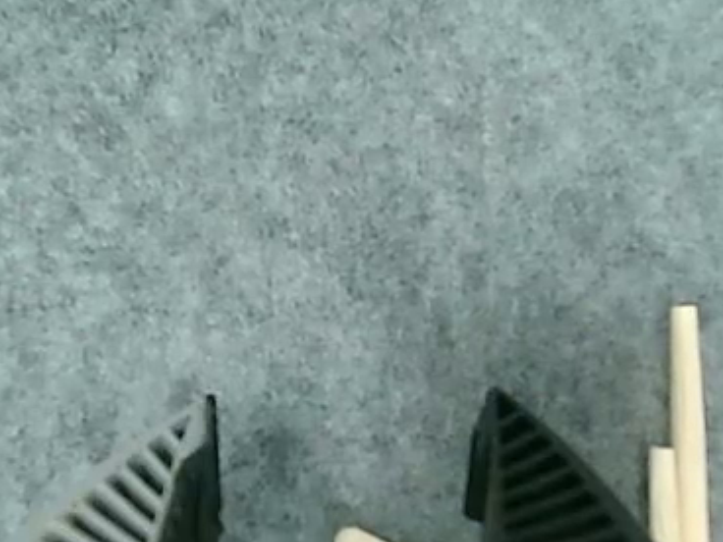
extra depth of point (706,444) over point (85,144) ... 2.5 cm
point (230,230) depth from viewpoint ... 15.0 cm
depth at point (421,236) ... 16.0 cm
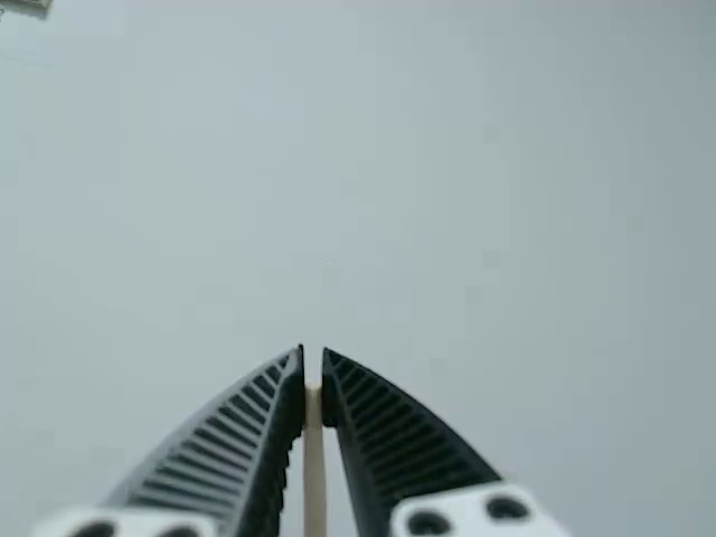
extra depth of point (457,128) over point (329,335) ... 8.5 cm
point (577,266) depth from viewpoint ... 51.8 cm
depth at point (661,131) ... 58.1 cm
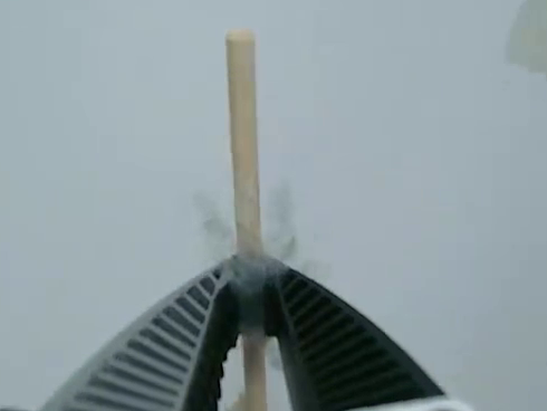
extra depth of point (517,353) over point (442,209) ... 5.3 cm
point (450,147) depth from viewpoint ... 33.3 cm
depth at point (238,10) ... 29.5 cm
